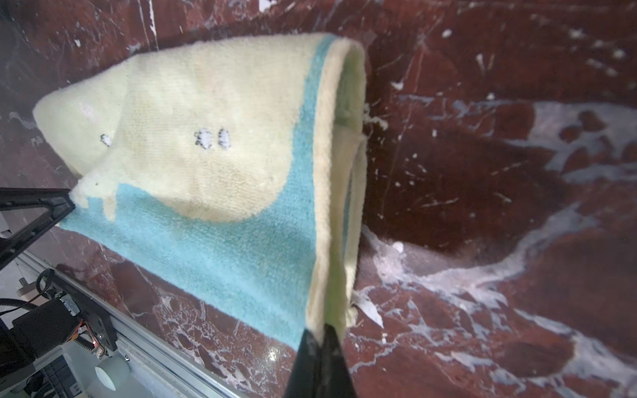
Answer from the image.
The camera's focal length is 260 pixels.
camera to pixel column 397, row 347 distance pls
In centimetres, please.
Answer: 14 centimetres
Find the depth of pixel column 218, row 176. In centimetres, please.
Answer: 13 centimetres
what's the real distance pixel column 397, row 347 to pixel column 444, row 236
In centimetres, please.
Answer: 7 centimetres
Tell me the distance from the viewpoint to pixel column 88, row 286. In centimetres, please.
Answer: 38 centimetres
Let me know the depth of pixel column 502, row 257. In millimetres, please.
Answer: 102 millimetres
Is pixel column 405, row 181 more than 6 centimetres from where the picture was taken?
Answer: yes
